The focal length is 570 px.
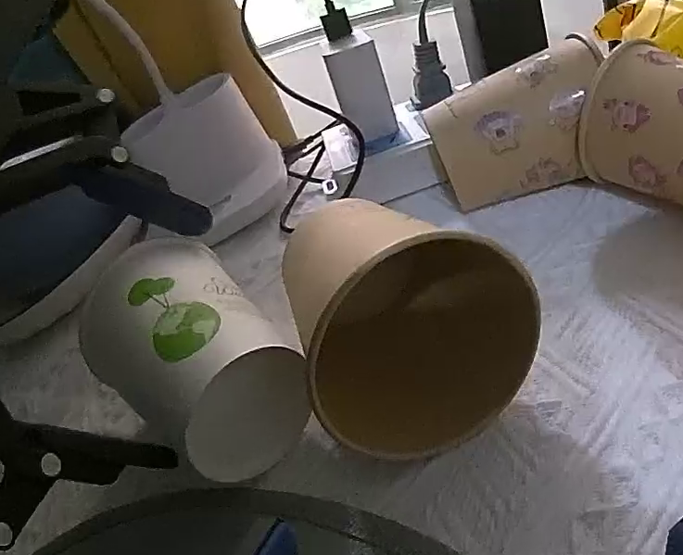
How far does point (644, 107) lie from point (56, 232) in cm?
33.4

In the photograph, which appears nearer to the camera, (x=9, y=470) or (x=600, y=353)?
(x=9, y=470)

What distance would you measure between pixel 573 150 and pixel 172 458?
20.4 cm

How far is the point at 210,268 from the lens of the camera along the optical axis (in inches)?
8.40

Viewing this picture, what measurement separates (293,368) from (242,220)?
0.179 m

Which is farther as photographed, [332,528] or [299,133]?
[299,133]

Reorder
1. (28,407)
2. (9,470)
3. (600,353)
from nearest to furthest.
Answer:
(9,470) → (600,353) → (28,407)

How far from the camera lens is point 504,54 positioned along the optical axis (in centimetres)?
28.0

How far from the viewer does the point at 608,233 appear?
0.226 meters

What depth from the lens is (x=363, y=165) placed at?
0.297m

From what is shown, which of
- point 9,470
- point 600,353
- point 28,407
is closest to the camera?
point 9,470

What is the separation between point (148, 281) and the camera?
0.202 meters

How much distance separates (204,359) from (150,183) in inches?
3.27

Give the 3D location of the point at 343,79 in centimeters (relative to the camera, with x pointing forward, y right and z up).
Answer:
(29.5, -0.3, 10.6)

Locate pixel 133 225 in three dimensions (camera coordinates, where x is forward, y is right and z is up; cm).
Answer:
(37.5, -14.4, 3.9)

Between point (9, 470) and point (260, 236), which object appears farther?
point (260, 236)

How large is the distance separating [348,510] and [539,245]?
5.40 inches

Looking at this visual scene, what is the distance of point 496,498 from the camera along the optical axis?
15.5 cm

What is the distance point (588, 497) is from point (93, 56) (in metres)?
0.400

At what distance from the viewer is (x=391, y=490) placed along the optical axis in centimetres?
17.1

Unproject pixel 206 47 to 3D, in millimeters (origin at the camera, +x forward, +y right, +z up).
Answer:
(356, -96, 154)

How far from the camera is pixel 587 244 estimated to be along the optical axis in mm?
226

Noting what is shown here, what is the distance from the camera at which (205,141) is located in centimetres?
35.0
